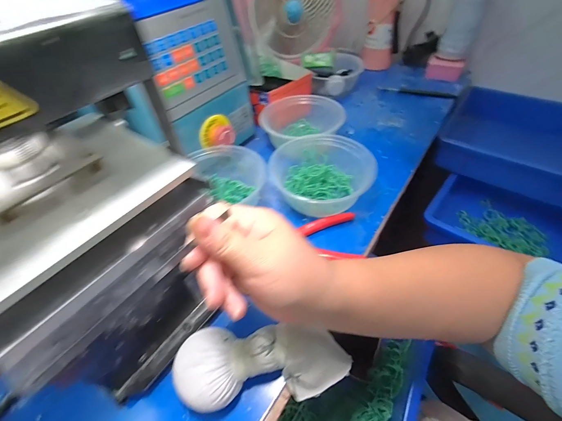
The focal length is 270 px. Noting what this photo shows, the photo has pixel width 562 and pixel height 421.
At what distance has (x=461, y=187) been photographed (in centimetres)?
63.3

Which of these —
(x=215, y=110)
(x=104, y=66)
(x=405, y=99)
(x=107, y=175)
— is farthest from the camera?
(x=405, y=99)

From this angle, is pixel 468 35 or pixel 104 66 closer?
pixel 104 66

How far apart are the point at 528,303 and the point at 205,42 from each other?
44.3cm

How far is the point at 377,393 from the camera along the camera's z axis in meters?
0.354

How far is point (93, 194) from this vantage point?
16.9 cm

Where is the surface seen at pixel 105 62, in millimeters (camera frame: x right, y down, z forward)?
(-82, -69, 126)

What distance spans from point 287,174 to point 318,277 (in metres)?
0.239

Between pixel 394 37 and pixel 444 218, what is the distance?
1.393 feet

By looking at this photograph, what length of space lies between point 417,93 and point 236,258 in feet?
1.870

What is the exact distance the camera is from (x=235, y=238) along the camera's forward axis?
0.173 m

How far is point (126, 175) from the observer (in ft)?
0.596

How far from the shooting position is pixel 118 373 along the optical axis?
0.230 meters

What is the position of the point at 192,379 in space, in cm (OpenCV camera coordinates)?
(-7.1, 13.6, 21.7)

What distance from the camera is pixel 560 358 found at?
0.184m

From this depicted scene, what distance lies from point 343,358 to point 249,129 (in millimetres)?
381

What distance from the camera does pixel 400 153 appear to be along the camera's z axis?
18.15 inches

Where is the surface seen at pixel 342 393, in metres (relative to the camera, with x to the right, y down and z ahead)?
(0.080, 0.239, 0.352)

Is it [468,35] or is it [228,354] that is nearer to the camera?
[228,354]

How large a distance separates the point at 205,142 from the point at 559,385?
437 mm

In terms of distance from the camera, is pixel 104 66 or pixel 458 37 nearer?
pixel 104 66

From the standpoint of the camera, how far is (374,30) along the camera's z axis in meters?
0.615

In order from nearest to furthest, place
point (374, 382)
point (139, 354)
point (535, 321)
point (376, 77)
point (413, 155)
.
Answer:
1. point (535, 321)
2. point (139, 354)
3. point (374, 382)
4. point (413, 155)
5. point (376, 77)
